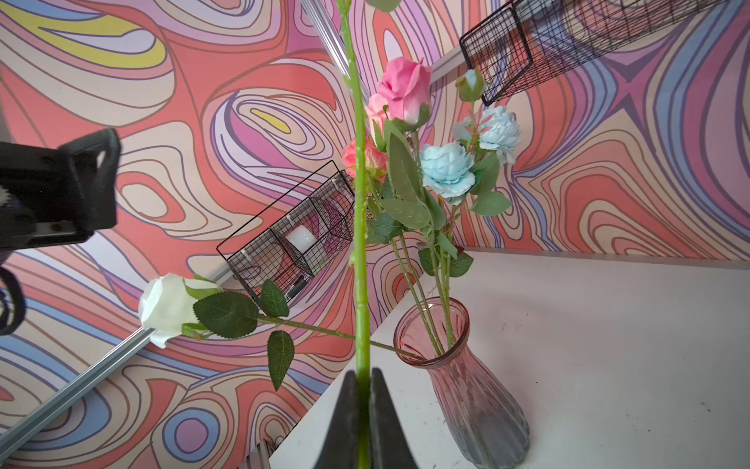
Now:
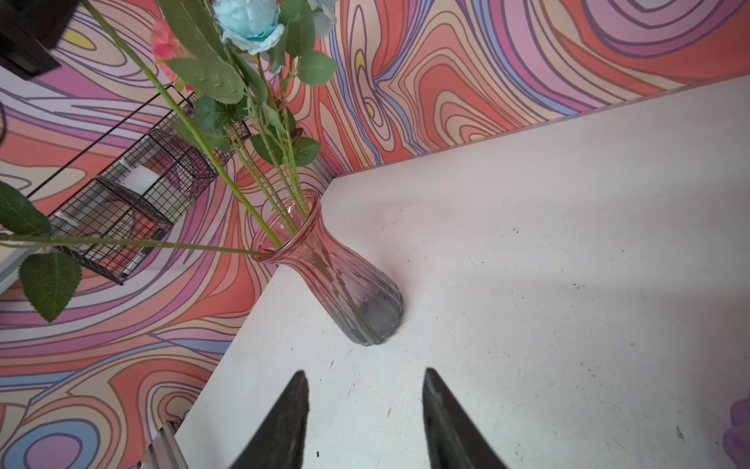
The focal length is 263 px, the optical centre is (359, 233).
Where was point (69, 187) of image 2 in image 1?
[251, 230]
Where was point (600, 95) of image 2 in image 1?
out of view
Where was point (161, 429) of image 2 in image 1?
[258, 445]
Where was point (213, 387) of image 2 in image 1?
[308, 428]
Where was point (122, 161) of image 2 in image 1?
[288, 216]
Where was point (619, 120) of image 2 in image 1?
out of view
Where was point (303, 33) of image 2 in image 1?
[486, 178]
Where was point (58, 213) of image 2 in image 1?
[242, 251]
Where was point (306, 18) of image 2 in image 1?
[494, 168]
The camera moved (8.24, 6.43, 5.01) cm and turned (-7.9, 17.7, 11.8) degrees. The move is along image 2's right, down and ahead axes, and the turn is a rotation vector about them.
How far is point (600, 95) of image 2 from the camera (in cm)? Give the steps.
In image 1: out of view, so can't triangulate
Depth by eye: about 42.9 cm
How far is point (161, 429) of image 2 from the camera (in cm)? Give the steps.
In image 1: (258, 445)
Lens distortion: small, but non-square pixels can throw off triangulation
Depth by eye: about 56.6 cm
